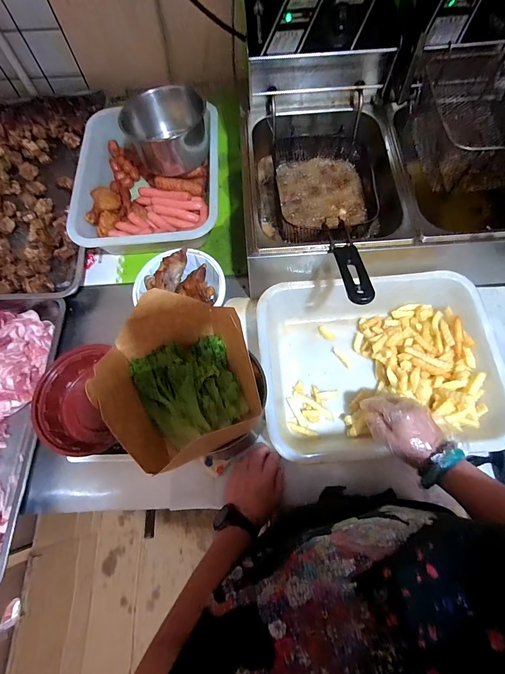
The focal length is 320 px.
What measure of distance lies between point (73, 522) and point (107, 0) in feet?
4.819

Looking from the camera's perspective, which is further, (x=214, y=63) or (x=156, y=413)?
(x=214, y=63)

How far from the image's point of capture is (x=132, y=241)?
0.605 meters

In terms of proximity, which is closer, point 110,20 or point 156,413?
point 156,413

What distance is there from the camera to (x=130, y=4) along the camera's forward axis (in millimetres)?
728

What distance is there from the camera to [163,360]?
0.460 metres

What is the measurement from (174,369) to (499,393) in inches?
19.69

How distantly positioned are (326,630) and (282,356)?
17.22 inches

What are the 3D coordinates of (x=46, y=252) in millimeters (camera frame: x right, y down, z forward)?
(-441, -180, 687)

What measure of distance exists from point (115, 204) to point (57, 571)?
1.145 m

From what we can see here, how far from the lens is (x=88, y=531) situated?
1136 millimetres

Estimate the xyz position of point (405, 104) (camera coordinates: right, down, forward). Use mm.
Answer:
(288, -438, 606)

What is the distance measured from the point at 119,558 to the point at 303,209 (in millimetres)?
1309

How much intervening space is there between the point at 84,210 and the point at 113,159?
19.2 centimetres

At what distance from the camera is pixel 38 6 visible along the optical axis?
2.380 ft

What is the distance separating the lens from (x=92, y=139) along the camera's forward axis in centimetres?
70.9

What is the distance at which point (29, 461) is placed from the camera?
1.794 ft

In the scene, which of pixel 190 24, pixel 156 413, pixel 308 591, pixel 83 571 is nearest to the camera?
pixel 308 591

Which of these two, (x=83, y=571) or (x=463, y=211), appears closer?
(x=463, y=211)

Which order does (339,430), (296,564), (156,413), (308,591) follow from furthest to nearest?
(339,430) > (156,413) > (296,564) > (308,591)

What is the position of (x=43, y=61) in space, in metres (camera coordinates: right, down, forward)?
(-0.532, -0.702, 0.820)

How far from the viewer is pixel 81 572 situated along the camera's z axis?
3.594 feet

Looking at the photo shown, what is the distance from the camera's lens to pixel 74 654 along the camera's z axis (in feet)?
3.362
